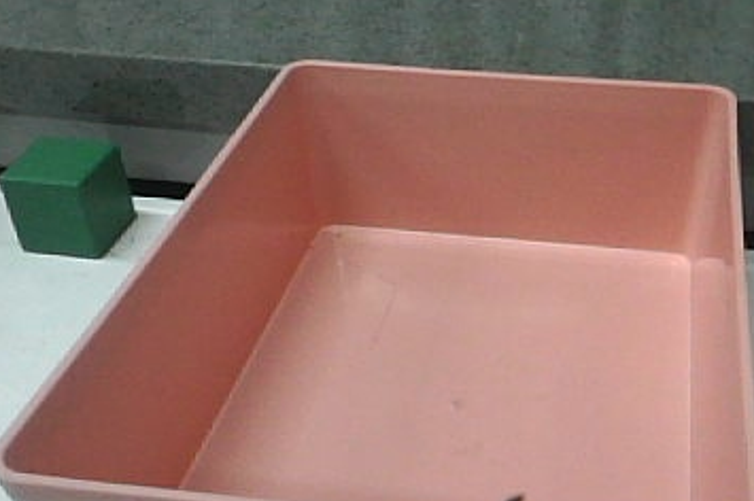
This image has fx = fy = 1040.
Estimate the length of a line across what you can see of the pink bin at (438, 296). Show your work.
Physical size ≈ 23.8 cm
Edge pixels: (72, 352), (752, 401)
Size in the image = √((752 − 72)² + (401 − 352)²) = 682 px
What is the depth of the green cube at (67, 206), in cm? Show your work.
Physical size ≈ 6.6 cm
Edge pixels: (67, 139), (67, 253)
Size in the image = 253 − 139 = 114 px
Depth = focal length × physical size / size in the image = 1040 × 6.6 / 114 = 60.2 cm
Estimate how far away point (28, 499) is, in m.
0.330
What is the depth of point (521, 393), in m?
0.502
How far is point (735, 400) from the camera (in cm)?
36.5
